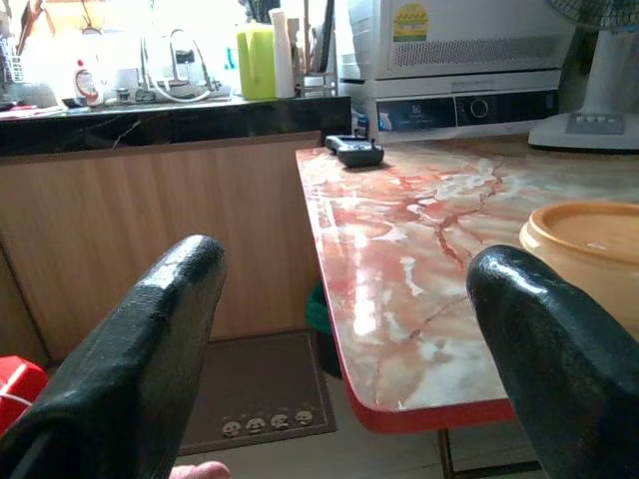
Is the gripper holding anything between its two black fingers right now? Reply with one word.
No
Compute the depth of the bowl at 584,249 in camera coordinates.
250 millimetres.
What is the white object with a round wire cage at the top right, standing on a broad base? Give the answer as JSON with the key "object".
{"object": "fan"}
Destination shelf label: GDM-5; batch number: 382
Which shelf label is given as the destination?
GDM-5
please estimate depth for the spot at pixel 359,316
279 millimetres.
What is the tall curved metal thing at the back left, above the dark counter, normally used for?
Running water at a sink
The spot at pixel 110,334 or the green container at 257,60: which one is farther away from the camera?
The green container at 257,60.
